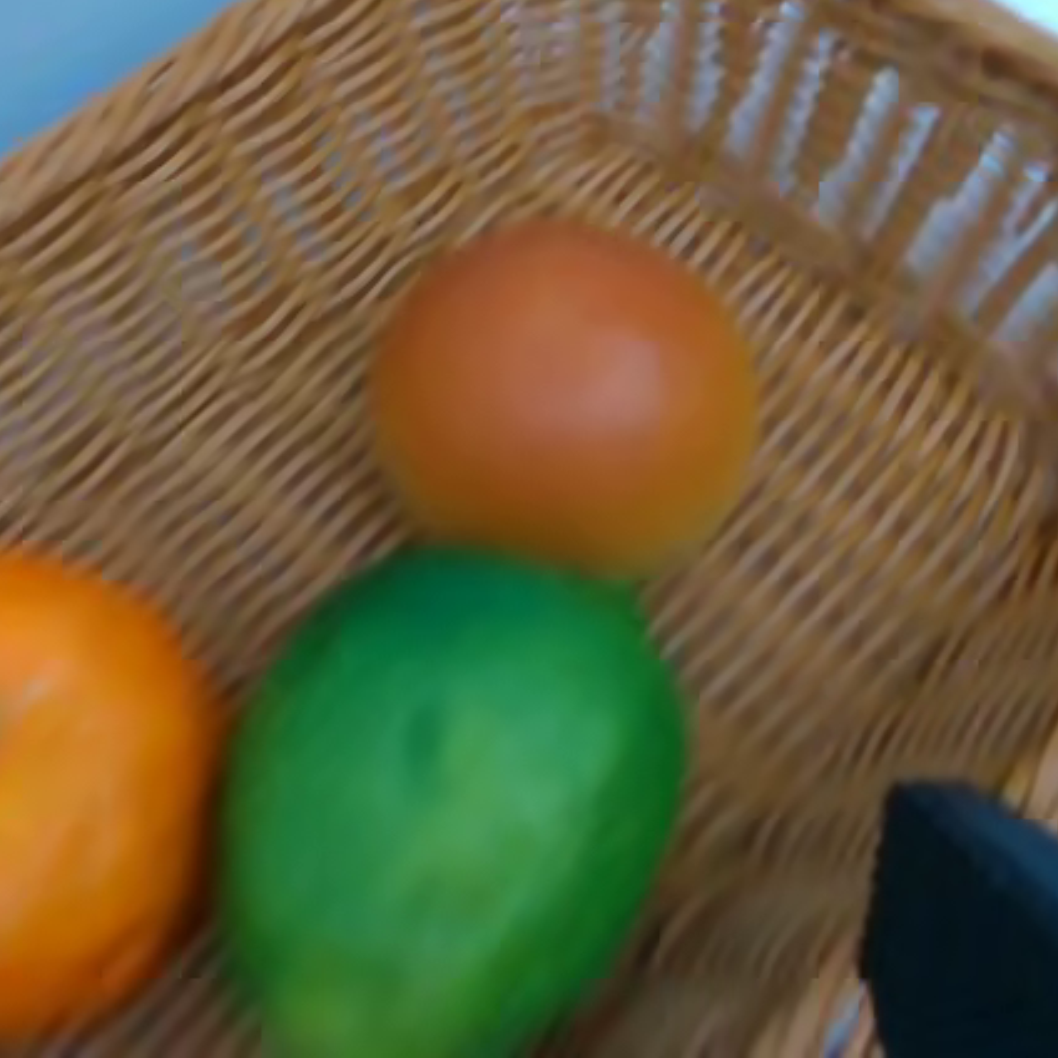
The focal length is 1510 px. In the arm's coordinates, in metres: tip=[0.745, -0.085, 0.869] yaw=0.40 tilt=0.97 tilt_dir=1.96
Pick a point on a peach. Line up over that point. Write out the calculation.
Peach: at (561, 392)
Going straight down, the gripper lands: below the picture
Offset right in the picture ≈ 0.033 m
Offset up in the picture ≈ 0.103 m
Picture right, in the arm's axes = (cos(yaw), sin(yaw)) = (cos(0.40), sin(0.40)) = (0.921, 0.389)
Picture up, in the arm's axes = (-sin(yaw), cos(yaw)) = (-0.389, 0.921)
Move = offset right × picture right + offset up × picture up = 0.033 × (0.921, 0.389) + 0.103 × (-0.389, 0.921) = (-0.010, 0.108) m
Target = tip + move = (0.745, -0.085) + (-0.010, 0.108) = (0.735, 0.023) m
Distance to move = √((-0.010)² + 0.108²) = 0.108 m
Lined up before moving (within 0.02 m)? 0.108 ≥ 0.02, so no
